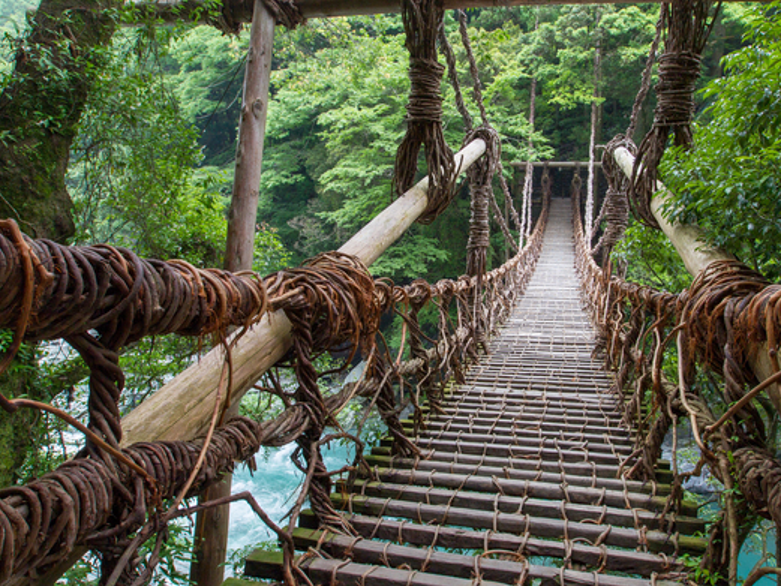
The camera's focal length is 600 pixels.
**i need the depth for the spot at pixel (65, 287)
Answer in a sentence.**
It's 1.78 meters away.

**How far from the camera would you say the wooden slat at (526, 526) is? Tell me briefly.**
About 3.23 meters from the camera.

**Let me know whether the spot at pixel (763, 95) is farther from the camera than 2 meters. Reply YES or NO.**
YES

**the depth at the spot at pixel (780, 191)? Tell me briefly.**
Approximately 3.07 meters.

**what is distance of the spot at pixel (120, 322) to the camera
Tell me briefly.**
Approximately 1.93 meters.

